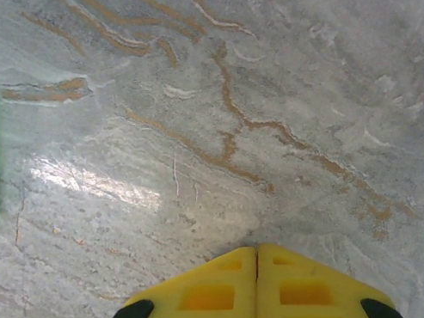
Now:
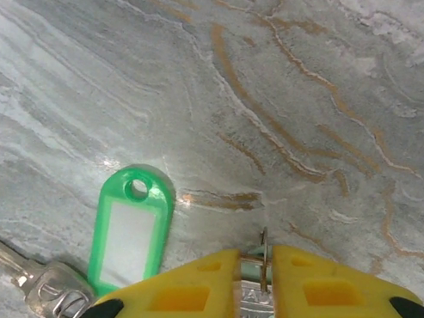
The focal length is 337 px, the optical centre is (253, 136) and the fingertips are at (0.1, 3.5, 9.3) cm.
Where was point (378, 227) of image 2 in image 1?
[220, 98]
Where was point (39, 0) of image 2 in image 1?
out of view
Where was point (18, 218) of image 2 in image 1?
out of view
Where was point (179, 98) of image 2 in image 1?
out of view
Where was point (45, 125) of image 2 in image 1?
out of view
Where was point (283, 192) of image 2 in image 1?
[109, 73]
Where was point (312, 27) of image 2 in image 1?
out of view
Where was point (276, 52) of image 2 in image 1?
out of view
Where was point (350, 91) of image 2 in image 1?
out of view
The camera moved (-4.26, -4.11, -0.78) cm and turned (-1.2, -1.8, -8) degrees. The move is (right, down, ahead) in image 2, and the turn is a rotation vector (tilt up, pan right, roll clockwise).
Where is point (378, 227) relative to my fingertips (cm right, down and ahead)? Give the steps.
Match in image 1: (220, 98)
Lens distortion: small
Corrected for the turn = (220, 98) rotated by (1.2, 1.8, 8) degrees = (237, 87)
Disparity in x = 237 - 378 = -141 px
Pixels from centre = 237 - 253 = -16 px
Depth = (focal length * move right - pixels from centre * move ahead) / disparity = (337 * (-4.26) - (-16) * (-0.78)) / (-141) = (-1435.62 - 12.48) / (-141) = -1448.1 / (-141) = 10.3 cm
Right of the camera = (x - centre x) * depth / focal length = (378 - 253) * 10.3 / 337 = 3.8 cm
Down from the camera = (y - centre y) * depth / focal length = (227 - 136) * 10.3 / 337 = 2.8 cm
From the fingertips = (right, down, depth) - fingertips = (3.8, 2.8, 10.3) - (0.1, 3.5, 9.3) = (3.7, -0.7, 1.0) cm
If I closed now, would that point be between the fingertips? maybe
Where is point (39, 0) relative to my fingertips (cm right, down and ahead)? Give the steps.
Match in image 1: out of view, so can't triangulate
Estimated depth ~ 8.9 cm
Right of the camera = (x - centre x) * depth / focal length = (39 - 253) * 8.9 / 337 = -5.7 cm
Down from the camera = (y - centre y) * depth / focal length = (0 - 136) * 8.9 / 337 = -3.6 cm
From the fingertips = (right, down, depth) - fingertips = (-5.7, -3.6, 8.9) - (0.1, 3.5, 9.3) = (-5.8, -7.1, -0.4) cm
If I closed now, would that point be between the fingertips? no
